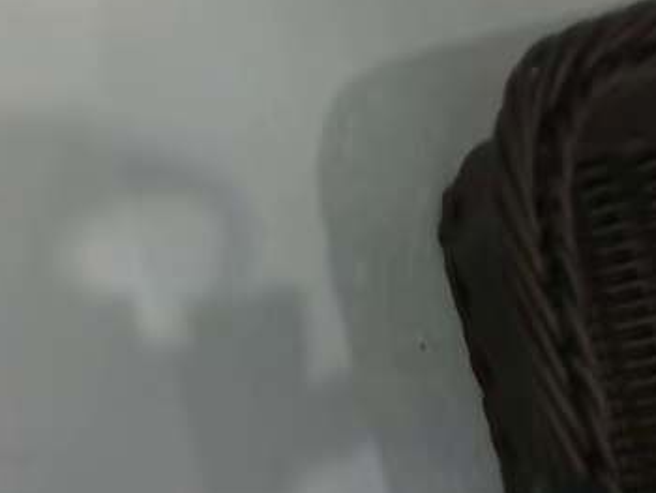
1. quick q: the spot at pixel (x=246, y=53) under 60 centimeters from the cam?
Yep
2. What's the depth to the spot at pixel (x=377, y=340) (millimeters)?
321 millimeters
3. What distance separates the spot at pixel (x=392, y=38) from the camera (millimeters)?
324 millimeters
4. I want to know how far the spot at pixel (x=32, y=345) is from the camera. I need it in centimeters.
29.5 centimeters
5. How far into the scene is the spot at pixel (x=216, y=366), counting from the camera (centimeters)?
30.8 centimeters
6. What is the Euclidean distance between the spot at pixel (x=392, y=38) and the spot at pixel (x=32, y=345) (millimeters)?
129 millimeters
